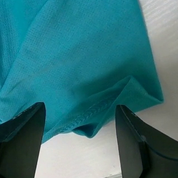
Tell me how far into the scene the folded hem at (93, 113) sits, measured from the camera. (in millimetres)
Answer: 178 mm
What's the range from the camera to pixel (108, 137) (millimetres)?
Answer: 198 mm
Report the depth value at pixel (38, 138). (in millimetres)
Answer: 135 mm
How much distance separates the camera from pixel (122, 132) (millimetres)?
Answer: 122 mm
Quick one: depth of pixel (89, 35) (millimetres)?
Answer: 152 mm
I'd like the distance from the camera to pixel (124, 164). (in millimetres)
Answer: 116 mm
